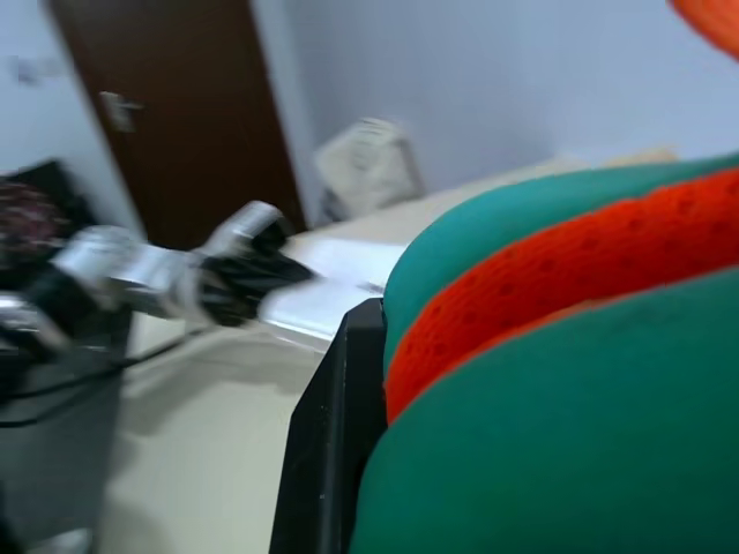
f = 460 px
**How far is the point at x=114, y=292 from me, looking through this camera?
Options: 15.4 in | 9.8 in**
15.4 in

**Along the viewing direction, how far away is the point at x=729, y=209?
Options: 5.9 in | 2.0 in | 1.1 in | 3.4 in**
2.0 in

**Camera-to-point at x=198, y=252 range?
Options: 15.3 in | 4.7 in | 6.9 in | 10.3 in**
15.3 in

